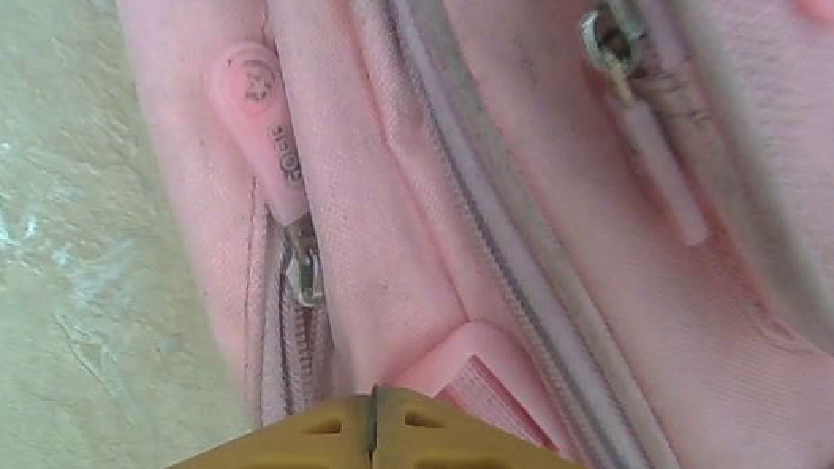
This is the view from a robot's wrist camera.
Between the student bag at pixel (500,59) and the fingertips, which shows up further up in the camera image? the student bag at pixel (500,59)
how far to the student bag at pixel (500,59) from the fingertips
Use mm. 59
